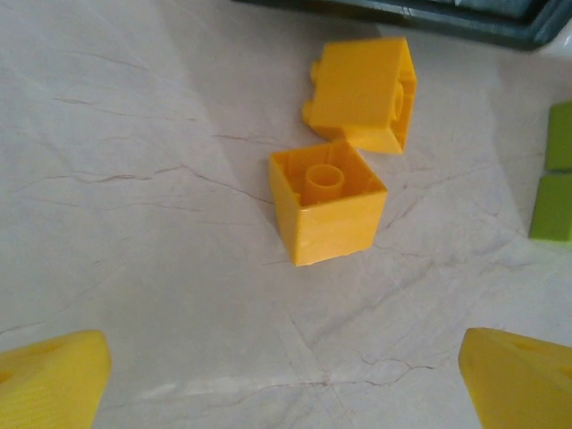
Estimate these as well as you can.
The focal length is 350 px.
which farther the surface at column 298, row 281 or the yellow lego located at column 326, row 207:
surface at column 298, row 281
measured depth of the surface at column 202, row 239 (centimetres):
13.0
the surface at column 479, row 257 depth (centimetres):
16.1
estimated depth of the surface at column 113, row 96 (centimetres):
12.2
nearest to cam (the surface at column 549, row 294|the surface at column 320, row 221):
surface at column 320, row 221
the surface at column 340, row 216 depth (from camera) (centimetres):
11.3
